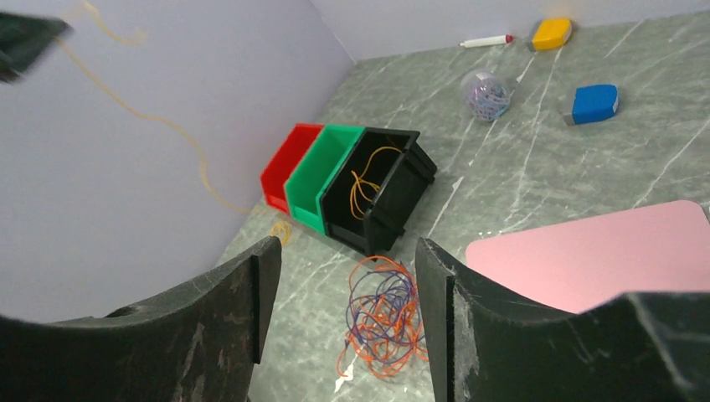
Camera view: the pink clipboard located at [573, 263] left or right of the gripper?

right

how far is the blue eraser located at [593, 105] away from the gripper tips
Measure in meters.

0.400

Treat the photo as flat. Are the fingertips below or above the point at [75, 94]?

below

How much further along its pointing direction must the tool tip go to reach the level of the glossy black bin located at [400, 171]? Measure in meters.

0.265

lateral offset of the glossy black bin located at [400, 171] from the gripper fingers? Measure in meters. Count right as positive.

0.057

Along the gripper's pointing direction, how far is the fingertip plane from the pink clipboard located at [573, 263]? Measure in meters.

0.100

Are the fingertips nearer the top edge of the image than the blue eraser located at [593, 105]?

no

